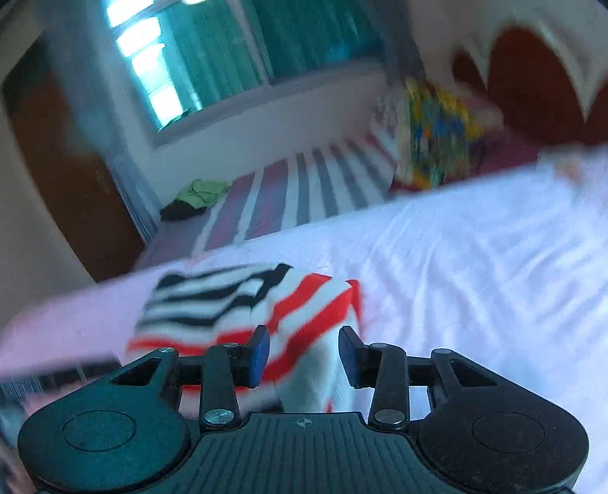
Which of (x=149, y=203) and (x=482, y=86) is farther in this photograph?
(x=149, y=203)

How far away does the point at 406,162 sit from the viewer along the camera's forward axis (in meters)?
1.074

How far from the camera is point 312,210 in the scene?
3.357ft

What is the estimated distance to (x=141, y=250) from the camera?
1.806 meters

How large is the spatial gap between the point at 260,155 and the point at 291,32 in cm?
80.4

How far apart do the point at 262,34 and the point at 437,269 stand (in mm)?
1705

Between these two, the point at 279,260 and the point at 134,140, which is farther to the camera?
the point at 134,140

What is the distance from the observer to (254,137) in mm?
1621

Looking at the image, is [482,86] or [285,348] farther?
[482,86]

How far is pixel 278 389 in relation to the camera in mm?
169

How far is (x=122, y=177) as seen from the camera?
1.477 meters

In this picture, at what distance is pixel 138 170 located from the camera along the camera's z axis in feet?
5.262

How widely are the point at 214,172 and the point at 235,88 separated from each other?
0.546m

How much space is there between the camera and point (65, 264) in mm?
1786

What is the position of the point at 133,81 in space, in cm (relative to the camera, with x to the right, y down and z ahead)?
(-107.5, -106.2, 136.9)

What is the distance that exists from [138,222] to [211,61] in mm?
1083

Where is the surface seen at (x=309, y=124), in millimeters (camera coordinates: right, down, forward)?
(31, -721, 1596)
